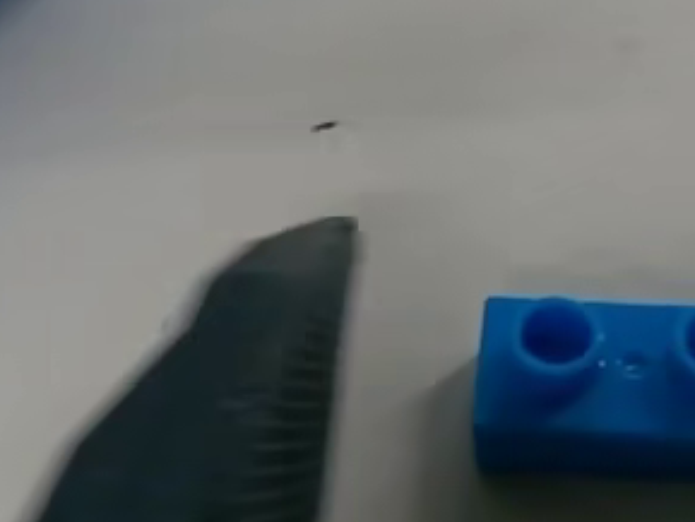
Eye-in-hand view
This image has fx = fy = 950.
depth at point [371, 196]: 5in
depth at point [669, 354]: 3in
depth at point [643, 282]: 4in
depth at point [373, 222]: 5in
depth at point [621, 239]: 4in
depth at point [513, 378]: 4in
